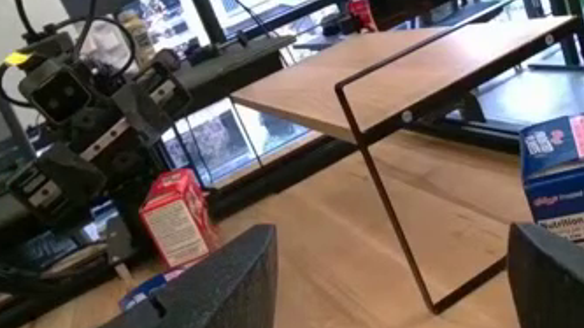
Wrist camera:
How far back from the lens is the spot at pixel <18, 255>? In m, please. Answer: 1.06
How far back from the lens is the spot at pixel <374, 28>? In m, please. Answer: 2.42
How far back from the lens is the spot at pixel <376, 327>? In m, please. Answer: 0.42
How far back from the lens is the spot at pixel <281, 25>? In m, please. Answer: 3.55
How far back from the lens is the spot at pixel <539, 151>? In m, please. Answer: 0.28
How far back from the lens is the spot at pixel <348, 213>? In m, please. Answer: 0.63
